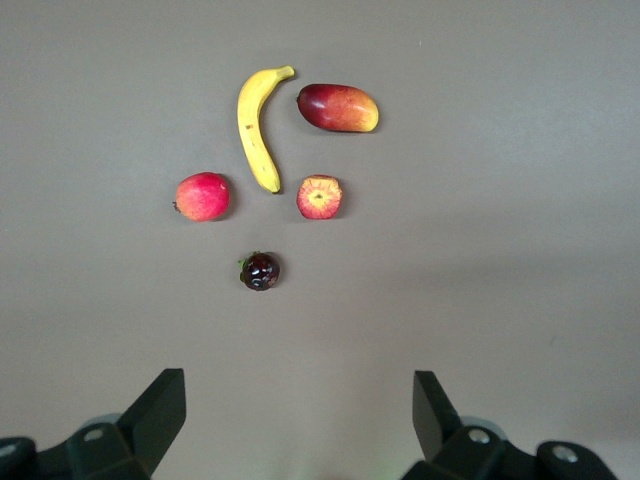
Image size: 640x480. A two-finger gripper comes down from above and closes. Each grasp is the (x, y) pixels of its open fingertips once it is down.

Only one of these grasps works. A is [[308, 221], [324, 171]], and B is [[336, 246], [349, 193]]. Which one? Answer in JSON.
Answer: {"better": "A", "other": "slips"}

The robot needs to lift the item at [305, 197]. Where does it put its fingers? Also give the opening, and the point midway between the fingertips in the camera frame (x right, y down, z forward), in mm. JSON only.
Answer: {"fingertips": [[292, 197], [348, 197]], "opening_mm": 86, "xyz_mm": [-5, -72, 593]}

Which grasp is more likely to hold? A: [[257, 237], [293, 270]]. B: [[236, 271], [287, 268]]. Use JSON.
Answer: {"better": "B", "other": "slips"}

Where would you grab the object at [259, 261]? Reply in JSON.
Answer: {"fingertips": [[243, 253], [279, 285]]}

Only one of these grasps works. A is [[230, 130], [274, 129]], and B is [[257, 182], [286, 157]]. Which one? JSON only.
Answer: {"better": "A", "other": "off_balance"}

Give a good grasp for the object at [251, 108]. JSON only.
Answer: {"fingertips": [[235, 125], [270, 130]]}

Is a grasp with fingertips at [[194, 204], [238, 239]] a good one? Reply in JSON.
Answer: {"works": false, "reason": "finger_hits_object"}

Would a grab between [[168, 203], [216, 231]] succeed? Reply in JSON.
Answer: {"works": false, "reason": "slips"}

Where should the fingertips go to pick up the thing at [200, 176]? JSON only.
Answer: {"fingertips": [[199, 168], [209, 226]]}

